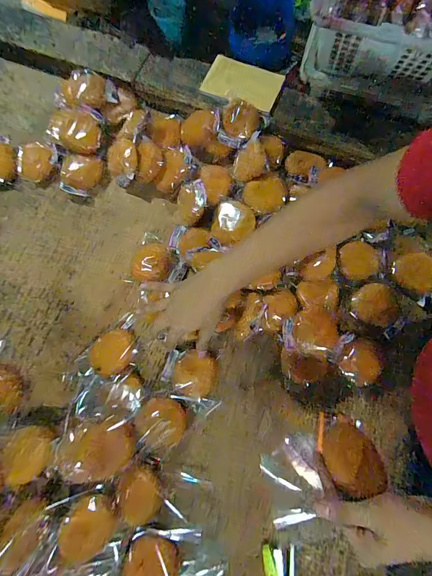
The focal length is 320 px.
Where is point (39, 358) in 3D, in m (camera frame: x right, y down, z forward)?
(-0.325, 0.121, 0.656)

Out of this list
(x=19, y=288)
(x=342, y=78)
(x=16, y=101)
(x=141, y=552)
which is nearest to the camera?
(x=342, y=78)

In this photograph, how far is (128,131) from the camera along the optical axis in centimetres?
65.9

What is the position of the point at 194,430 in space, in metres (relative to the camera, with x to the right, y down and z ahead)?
(-0.031, 0.242, 0.602)

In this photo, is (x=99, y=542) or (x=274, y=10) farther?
(x=274, y=10)

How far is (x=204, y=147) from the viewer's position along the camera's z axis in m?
0.654

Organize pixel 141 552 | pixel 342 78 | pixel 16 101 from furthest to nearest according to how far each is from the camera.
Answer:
pixel 16 101 > pixel 141 552 > pixel 342 78

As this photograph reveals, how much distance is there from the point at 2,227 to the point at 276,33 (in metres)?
0.763

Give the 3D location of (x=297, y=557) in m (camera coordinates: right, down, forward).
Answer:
(0.143, 0.439, 0.578)

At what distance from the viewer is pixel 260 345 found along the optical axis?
23.89 inches

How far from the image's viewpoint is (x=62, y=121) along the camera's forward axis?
707 millimetres

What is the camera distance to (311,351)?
56.1 centimetres

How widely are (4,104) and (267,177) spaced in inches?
27.07

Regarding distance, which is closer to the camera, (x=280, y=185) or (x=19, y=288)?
(x=280, y=185)

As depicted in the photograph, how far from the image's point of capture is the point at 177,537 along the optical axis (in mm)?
557

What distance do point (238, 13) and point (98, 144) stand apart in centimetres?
44.4

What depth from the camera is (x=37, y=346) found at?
2.173ft

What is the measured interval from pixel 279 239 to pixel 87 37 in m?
0.653

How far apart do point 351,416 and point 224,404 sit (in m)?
0.227

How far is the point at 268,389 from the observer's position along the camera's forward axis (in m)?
0.609

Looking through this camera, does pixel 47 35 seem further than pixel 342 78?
Yes

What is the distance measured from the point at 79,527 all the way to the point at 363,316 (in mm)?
572

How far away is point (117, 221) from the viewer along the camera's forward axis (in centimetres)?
69.1
